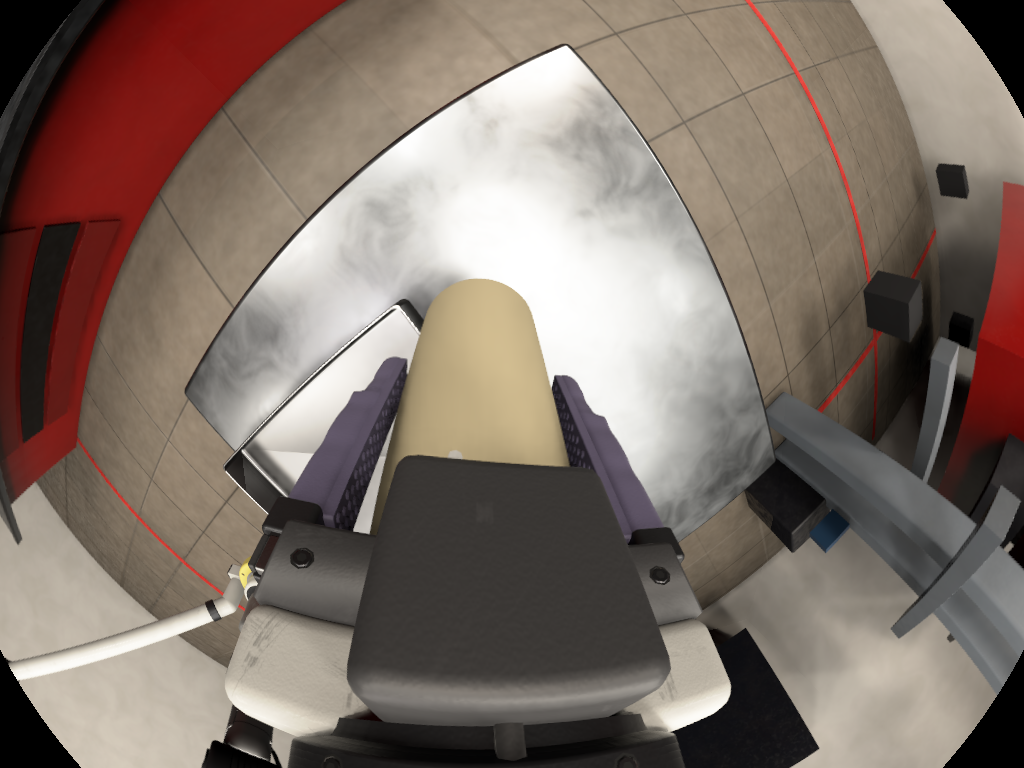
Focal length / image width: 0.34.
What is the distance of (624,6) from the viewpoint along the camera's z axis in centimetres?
73.9

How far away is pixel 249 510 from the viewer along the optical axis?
132.2 centimetres

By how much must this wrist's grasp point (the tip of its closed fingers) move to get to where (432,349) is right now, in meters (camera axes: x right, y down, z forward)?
(-0.018, -0.013, -0.025)

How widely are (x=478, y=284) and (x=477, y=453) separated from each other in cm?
12.2

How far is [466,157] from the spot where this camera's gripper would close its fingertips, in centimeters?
25.7

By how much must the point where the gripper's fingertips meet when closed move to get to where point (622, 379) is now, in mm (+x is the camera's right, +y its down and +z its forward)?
(148, -4, 234)

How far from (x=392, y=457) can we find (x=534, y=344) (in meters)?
0.087

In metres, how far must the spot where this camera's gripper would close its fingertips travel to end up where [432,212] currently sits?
0.228

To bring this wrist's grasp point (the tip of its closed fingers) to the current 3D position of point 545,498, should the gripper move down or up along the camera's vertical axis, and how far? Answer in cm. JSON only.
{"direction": "down", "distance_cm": 1.6}

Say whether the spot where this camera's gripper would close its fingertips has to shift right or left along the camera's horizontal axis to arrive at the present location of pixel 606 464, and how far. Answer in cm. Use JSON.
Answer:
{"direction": "right", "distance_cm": 4.6}

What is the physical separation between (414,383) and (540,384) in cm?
4.9

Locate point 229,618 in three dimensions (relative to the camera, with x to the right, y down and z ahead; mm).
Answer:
(-2274, 1887, 1673)

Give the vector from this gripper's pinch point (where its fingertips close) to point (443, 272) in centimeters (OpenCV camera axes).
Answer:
(-5.3, -11.1, 16.4)

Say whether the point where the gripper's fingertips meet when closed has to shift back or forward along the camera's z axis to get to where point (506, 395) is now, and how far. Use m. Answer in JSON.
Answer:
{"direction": "back", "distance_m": 0.053}

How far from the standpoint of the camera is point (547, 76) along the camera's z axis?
0.265 metres

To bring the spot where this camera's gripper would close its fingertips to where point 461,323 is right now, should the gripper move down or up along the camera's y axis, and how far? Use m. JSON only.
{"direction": "up", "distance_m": 0.026}

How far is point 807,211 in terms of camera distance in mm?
1135

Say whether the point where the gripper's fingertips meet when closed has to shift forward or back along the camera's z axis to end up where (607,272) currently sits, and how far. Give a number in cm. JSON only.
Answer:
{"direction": "forward", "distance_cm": 18.5}

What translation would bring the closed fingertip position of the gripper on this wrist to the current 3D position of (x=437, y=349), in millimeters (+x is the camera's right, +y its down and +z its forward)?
(-15, -13, -28)

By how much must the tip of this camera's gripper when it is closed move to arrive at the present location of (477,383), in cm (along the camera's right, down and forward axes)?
(0.4, 0.1, -5.1)
